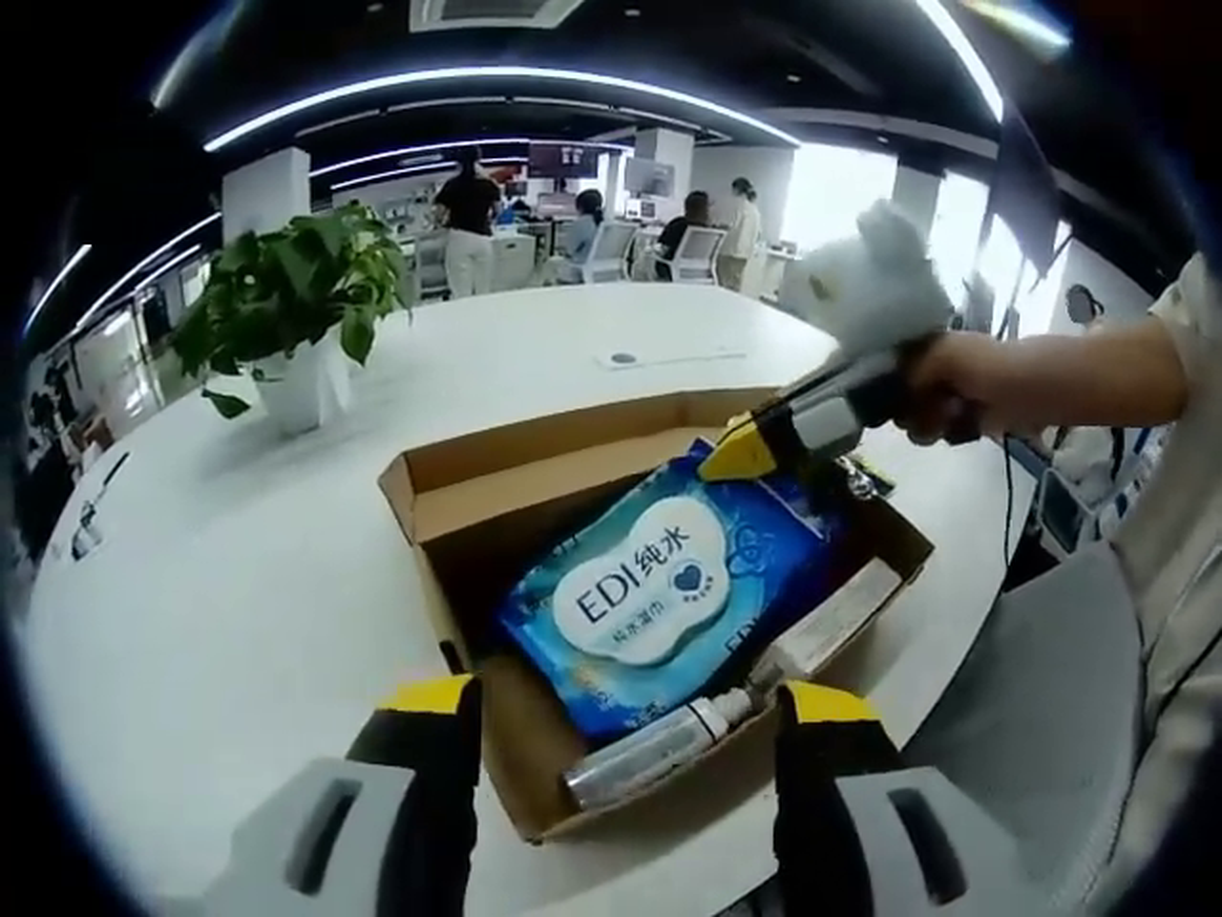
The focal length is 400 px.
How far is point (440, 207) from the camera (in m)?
1.914
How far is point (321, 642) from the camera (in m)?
0.218
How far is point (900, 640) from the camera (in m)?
0.263
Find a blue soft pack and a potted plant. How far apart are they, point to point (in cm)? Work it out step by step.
Blue soft pack: pixel (646, 600), depth ≈ 21.2 cm
Potted plant: pixel (325, 272), depth ≈ 30.1 cm
Gap in the image plane ≈ 47.1 cm
Depth gap = 30.1 - 21.2 = 8.9 cm
Distance = √(gap in the image plane² + depth gap²) = √(47.1² + 8.9²) = 47.9 cm
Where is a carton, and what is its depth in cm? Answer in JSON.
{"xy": [575, 463], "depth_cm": 35.1}
